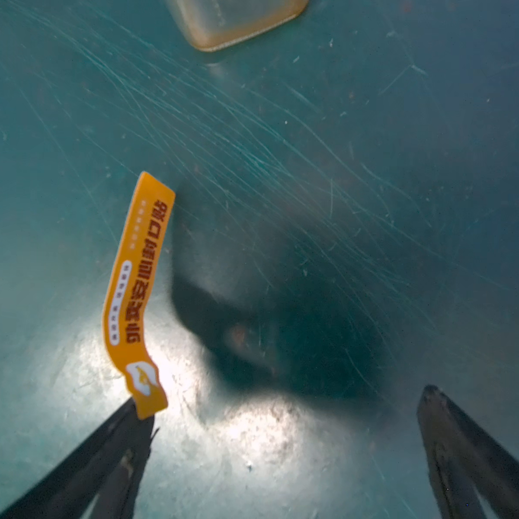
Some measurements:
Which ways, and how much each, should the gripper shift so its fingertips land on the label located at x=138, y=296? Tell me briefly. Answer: 5.1 cm to the left, 2.6 cm up and 2.2 cm forward in the gripper frame.
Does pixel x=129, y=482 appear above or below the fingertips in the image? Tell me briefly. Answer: Pixel x=129, y=482 appears below the fingertips in the image.
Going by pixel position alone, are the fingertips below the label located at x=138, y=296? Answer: Yes.
